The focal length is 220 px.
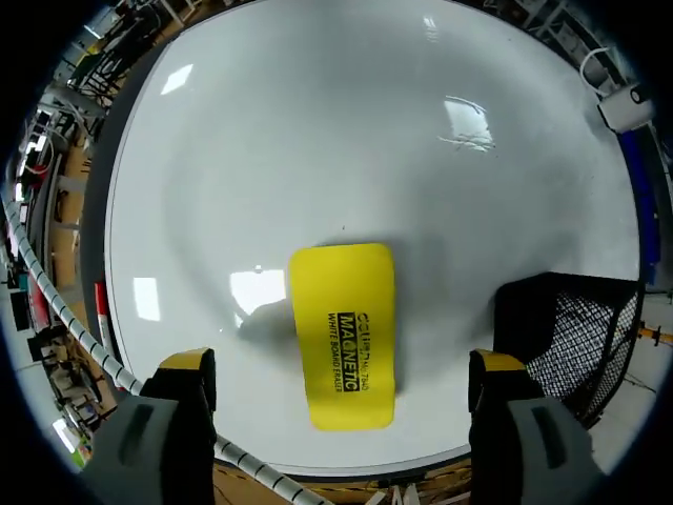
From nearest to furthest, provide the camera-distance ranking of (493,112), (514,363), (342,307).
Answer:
(514,363) < (342,307) < (493,112)

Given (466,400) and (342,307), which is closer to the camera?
(342,307)

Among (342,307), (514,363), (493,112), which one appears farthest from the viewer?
(493,112)

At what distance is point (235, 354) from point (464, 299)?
0.521 ft

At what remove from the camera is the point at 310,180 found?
0.422ft

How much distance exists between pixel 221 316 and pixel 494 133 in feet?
0.809

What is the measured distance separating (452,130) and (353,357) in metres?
0.160

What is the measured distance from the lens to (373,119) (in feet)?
0.418

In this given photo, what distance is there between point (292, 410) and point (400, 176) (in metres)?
0.177

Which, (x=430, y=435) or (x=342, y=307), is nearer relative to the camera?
(x=342, y=307)

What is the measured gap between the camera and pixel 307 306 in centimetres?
10.2

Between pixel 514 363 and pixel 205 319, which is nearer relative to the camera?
pixel 514 363

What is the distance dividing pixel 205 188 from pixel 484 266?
20.0 cm

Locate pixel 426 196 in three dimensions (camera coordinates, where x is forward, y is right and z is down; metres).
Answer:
(0.127, 0.052, -0.038)

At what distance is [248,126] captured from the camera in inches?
5.10

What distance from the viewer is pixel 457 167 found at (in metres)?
0.126

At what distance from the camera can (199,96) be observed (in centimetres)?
13.1

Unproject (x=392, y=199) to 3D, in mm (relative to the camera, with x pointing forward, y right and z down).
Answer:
(128, 30, -35)

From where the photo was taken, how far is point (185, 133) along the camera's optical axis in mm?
131

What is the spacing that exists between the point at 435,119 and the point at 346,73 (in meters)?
0.077

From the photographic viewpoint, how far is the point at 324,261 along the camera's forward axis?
102 mm

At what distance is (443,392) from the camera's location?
0.128m

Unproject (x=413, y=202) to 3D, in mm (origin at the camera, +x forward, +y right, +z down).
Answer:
(127, 44, -33)
